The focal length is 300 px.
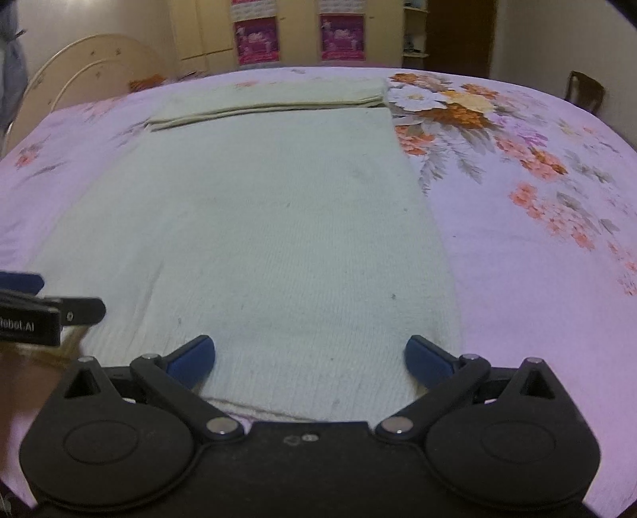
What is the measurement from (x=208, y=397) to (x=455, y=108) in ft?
1.67

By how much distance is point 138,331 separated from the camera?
0.15 metres

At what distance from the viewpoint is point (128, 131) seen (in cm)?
42.0

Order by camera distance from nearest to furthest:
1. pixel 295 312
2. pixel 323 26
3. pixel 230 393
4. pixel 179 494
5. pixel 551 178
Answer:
pixel 179 494 → pixel 230 393 → pixel 295 312 → pixel 551 178 → pixel 323 26

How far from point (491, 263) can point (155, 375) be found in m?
0.20

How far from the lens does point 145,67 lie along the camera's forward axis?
161.4cm

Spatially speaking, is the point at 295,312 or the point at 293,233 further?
the point at 293,233

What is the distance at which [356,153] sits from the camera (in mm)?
277

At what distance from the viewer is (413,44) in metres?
2.33

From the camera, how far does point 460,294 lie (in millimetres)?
165

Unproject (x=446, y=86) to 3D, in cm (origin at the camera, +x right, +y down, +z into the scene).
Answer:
(27.8, -39.3, 49.6)

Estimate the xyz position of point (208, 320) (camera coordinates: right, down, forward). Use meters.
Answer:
(-0.060, 0.027, 0.158)

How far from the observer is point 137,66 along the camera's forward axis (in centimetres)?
150.9

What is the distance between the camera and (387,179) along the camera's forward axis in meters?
0.24

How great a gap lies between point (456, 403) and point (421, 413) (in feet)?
0.04

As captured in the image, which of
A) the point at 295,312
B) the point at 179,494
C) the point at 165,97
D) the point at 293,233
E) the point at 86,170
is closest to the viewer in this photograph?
the point at 179,494

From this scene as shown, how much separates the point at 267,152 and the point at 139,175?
0.15 m

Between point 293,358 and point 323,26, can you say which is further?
point 323,26

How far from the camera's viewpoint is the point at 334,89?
42.8 centimetres

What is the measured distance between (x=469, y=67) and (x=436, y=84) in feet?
10.22

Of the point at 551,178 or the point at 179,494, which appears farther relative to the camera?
the point at 551,178

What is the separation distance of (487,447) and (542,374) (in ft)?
0.15

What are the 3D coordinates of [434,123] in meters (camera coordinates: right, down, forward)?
(0.161, -0.200, 0.344)
